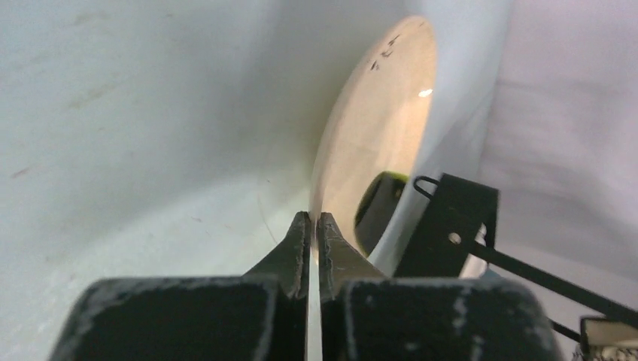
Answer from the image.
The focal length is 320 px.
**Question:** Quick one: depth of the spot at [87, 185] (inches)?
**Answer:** 3.8 inches

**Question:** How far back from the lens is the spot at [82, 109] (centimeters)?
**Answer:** 9.0 centimeters

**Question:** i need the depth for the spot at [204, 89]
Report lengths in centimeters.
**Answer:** 11.6 centimeters

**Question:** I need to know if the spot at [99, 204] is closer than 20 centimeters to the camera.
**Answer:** yep

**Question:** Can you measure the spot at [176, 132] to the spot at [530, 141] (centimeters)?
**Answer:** 50.0 centimeters

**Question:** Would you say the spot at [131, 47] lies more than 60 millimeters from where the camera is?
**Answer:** yep

